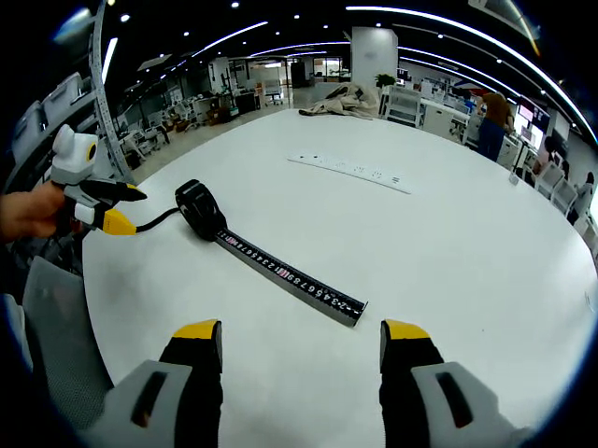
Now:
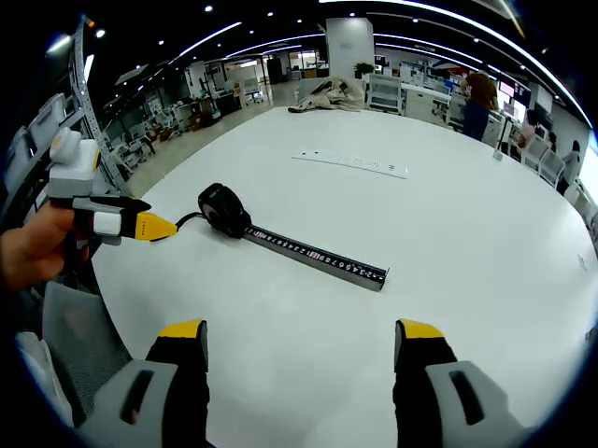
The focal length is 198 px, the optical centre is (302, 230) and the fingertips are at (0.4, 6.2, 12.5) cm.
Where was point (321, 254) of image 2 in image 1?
[291, 272]
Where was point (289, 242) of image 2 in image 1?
[259, 253]
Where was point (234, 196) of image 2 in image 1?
[208, 194]
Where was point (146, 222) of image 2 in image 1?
[110, 220]
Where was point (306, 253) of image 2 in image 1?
[274, 269]
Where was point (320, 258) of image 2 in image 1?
[288, 277]
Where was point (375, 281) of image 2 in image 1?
[348, 316]
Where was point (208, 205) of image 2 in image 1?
[182, 202]
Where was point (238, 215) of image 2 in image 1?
[211, 215]
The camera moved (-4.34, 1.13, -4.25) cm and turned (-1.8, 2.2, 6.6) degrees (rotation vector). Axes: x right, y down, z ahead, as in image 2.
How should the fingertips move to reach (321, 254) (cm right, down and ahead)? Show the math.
Same point in image 1: (291, 272)
Lens distortion: small
With the camera's turn undone = (291, 272) rotated by (1.8, -2.2, -6.6) degrees = (288, 267)
Disparity in x = 288 - 321 = -33 px
Pixels from centre = 288 - 302 = -14 px
Depth = (focal length · move right - pixels from centre · move ahead) / disparity = (198 · (-4.34) - (-14) · (-4.25)) / (-33) = (-859.32 - 59.5) / (-33) = -918.82 / (-33) = 27.8 cm
Right of the camera = (x - centre x) · depth / focal length = (321 - 302) · 27.8 / 198 = 2.7 cm
Down from the camera = (y - centre y) · depth / focal length = (254 - 230) · 27.8 / 198 = 3.4 cm
Offset = (right, down, depth) - fingertips = (2.7, 3.4, 27.8) - (0.4, 6.2, 12.5) = (2.3, -2.8, 15.3) cm
Between the fingers? no
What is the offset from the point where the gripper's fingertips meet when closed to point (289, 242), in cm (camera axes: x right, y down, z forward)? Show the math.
Same point in image 1: (259, 253)
Lens distortion: small
With the camera's turn undone = (259, 253) rotated by (1.8, -2.2, -6.6) degrees = (254, 252)
Disparity in x = 254 - 289 = -35 px
Pixels from centre = 254 - 302 = -48 px
Depth = (focal length · move right - pixels from centre · move ahead) / disparity = (198 · (-4.34) - (-48) · (-4.25)) / (-35) = (-859.32 - 204) / (-35) = -1063.32 / (-35) = 30.4 cm
Right of the camera = (x - centre x) · depth / focal length = (289 - 302) · 30.4 / 198 = -2.0 cm
Down from the camera = (y - centre y) · depth / focal length = (242 - 230) · 30.4 / 198 = 1.8 cm
Offset = (right, down, depth) - fingertips = (-2.0, 1.8, 30.4) - (0.4, 6.2, 12.5) = (-2.4, -4.4, 17.9) cm
Between the fingers? no
